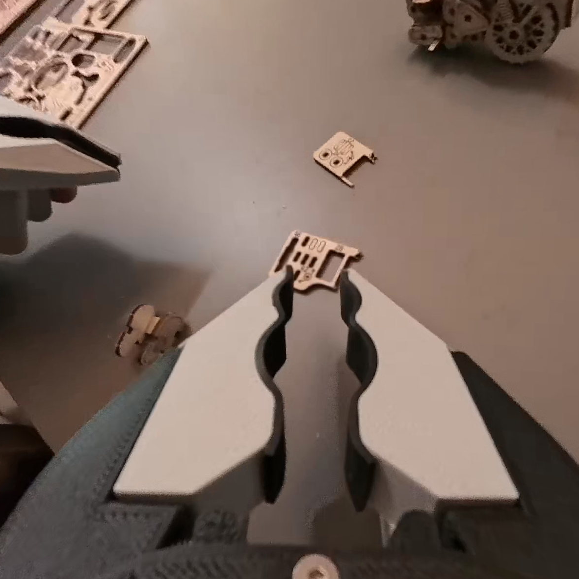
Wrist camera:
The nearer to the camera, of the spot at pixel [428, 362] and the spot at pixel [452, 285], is the spot at pixel [428, 362].
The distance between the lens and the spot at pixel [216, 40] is 30.4 cm.
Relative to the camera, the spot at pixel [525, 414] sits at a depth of 7.3 cm.
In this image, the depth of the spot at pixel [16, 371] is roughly 22.6 cm.
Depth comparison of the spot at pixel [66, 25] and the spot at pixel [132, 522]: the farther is the spot at pixel [66, 25].
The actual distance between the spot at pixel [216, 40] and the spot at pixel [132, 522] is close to 32.7 cm.
